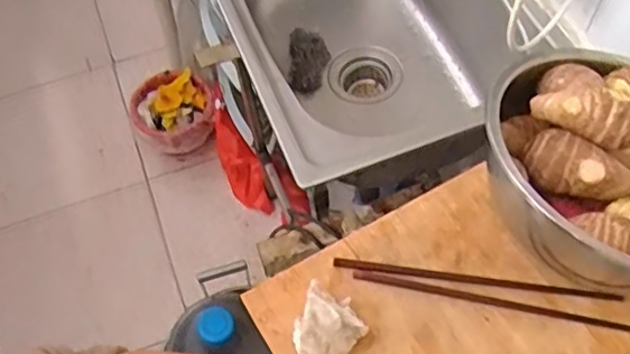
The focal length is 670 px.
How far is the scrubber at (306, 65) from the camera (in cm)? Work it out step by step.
Edge pixels: (308, 29), (307, 95)
Real span ≈ 10.2 cm
Span in the image = √((308 − 307)² + (95 − 29)²) = 66 px
Depth = focal length × real span / span in the image = 670 × 10.2 / 66 = 103.5 cm
